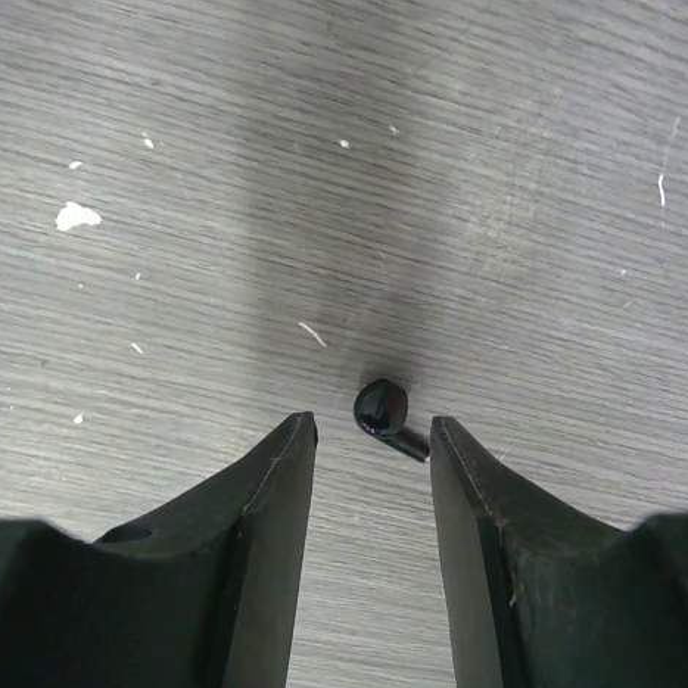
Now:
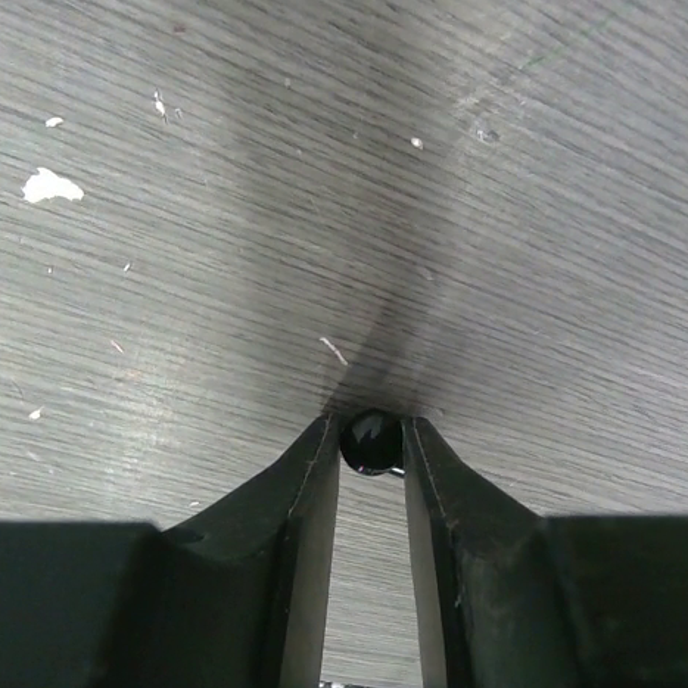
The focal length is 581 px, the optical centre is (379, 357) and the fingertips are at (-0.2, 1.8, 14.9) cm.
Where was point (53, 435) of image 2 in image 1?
[94, 438]
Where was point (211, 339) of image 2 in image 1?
[210, 333]
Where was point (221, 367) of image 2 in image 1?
[222, 359]
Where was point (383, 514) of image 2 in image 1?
[388, 500]
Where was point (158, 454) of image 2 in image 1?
[180, 450]
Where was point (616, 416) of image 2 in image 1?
[581, 375]
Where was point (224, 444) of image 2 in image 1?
[234, 435]
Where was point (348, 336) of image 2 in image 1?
[321, 319]
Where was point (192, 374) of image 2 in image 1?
[199, 368]
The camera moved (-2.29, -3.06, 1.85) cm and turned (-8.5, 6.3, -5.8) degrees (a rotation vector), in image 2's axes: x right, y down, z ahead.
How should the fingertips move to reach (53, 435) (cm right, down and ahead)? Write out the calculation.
Same point in image 1: (94, 438)
Lens distortion: small
With the camera's turn undone = (94, 438) rotated by (8.5, -6.3, 5.8) degrees = (9, 320)
Parallax in y = 320 - 435 = -115 px
Pixels from centre = 320 - 357 = -37 px
Depth = (focal length * move down - pixels from centre * move ahead) / parallax = (581 * (-3.06) - (-37) * 1.85) / (-115) = (-1777.86 - (-68.45)) / (-115) = -1709.41 / (-115) = 14.9 cm
Right of the camera = (x - centre x) * depth / focal length = (53 - 379) * 14.9 / 581 = -8.4 cm
Down from the camera = (y - centre y) * depth / focal length = (435 - 357) * 14.9 / 581 = 2.0 cm
From the fingertips = (right, down, depth) - fingertips = (-8.4, 2.0, 14.9) - (-0.2, 1.8, 14.9) = (-8.2, 0.2, 0.0) cm
If I closed now, would that point be between the fingertips? no
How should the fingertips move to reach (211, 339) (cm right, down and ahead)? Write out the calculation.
Same point in image 1: (210, 333)
Lens distortion: small
With the camera's turn undone = (210, 333) rotated by (8.5, -6.3, 5.8) degrees = (142, 221)
Parallax in y = 221 - 339 = -118 px
Pixels from centre = 221 - 357 = -136 px
Depth = (focal length * move down - pixels from centre * move ahead) / parallax = (581 * (-3.06) - (-136) * 1.85) / (-118) = (-1777.86 - (-251.6)) / (-118) = -1526.26 / (-118) = 12.9 cm
Right of the camera = (x - centre x) * depth / focal length = (211 - 379) * 12.9 / 581 = -3.7 cm
Down from the camera = (y - centre y) * depth / focal length = (339 - 357) * 12.9 / 581 = -0.4 cm
From the fingertips = (right, down, depth) - fingertips = (-3.7, -0.4, 12.9) - (-0.2, 1.8, 14.9) = (-3.5, -2.2, -2.0) cm
If I closed now, would that point be between the fingertips? no
